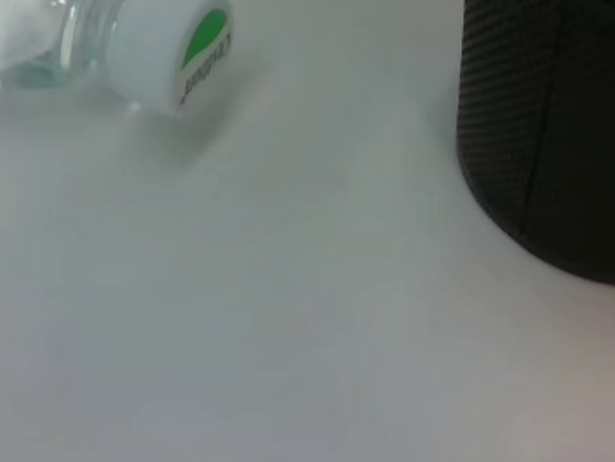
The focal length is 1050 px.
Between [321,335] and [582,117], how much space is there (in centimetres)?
8.4

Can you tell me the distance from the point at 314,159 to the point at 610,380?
3.38 inches

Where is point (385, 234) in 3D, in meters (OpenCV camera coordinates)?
(0.019, 0.001, 0.255)

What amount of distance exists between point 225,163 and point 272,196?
1.6 centimetres

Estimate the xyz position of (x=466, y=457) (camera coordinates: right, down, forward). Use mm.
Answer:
(34, 48, 232)

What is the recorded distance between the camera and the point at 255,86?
0.28 m

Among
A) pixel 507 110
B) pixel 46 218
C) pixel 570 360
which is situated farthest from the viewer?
pixel 46 218

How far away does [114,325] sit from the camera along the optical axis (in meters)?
0.25

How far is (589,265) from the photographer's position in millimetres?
240

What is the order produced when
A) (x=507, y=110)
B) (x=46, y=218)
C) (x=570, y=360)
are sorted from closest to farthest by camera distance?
(x=507, y=110) → (x=570, y=360) → (x=46, y=218)

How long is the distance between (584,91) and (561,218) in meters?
0.05

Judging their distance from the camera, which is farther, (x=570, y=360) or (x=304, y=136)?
(x=304, y=136)

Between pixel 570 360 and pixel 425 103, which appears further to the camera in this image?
pixel 425 103

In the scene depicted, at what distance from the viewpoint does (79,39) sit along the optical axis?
0.24 meters

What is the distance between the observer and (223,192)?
0.865 feet

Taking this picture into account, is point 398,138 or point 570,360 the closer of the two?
point 570,360

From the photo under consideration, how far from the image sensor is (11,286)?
0.843ft

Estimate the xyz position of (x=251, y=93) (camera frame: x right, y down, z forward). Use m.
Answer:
(-0.015, -0.036, 0.275)

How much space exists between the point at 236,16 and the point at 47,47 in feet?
0.20

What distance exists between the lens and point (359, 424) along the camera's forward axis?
236mm

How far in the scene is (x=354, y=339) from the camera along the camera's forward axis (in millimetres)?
245

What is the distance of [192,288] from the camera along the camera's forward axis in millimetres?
253

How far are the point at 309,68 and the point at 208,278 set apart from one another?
0.210ft
